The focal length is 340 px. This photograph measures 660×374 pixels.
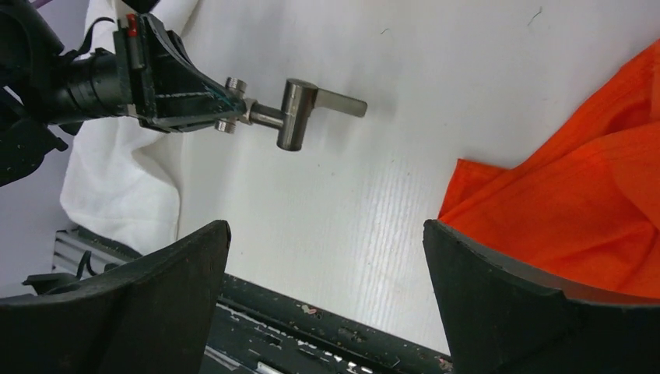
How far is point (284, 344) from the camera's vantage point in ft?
1.298

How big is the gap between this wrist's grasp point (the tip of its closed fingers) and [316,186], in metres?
0.236

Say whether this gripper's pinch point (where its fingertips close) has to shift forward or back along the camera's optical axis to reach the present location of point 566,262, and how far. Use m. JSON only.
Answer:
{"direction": "forward", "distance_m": 0.092}

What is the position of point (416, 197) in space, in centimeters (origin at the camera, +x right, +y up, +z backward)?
(8.6, -0.9, -32.8)

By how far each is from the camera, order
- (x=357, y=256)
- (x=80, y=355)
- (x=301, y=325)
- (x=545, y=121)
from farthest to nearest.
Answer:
1. (x=301, y=325)
2. (x=357, y=256)
3. (x=545, y=121)
4. (x=80, y=355)

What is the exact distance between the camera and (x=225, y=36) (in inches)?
18.33

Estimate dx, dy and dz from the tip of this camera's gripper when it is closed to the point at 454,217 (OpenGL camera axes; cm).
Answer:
(11.0, -0.9, -13.9)

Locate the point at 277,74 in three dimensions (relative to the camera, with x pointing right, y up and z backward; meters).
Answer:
(-0.063, 0.142, -0.418)

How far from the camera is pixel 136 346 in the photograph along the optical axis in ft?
0.257

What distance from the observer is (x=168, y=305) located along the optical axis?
0.094 m

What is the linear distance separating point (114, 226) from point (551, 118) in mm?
631

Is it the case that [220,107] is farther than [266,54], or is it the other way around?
[266,54]

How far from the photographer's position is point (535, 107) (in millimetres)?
280

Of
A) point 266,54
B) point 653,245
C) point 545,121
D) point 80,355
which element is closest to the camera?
point 80,355

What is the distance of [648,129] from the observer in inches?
7.96

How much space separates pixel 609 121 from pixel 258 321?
0.401m

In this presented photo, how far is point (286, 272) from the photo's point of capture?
40.1 centimetres

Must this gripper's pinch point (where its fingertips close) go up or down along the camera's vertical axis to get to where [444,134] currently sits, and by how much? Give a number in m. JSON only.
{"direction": "up", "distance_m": 0.068}

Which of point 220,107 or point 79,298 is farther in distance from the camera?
point 220,107

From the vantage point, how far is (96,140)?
1.915ft

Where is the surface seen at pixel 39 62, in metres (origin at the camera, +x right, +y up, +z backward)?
(-0.247, 0.107, -0.285)

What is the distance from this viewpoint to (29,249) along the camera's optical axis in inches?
26.23

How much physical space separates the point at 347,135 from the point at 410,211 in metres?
0.106

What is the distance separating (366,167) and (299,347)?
0.720 ft

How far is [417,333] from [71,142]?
74.6cm

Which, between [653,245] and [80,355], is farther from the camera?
[653,245]

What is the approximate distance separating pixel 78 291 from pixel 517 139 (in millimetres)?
311
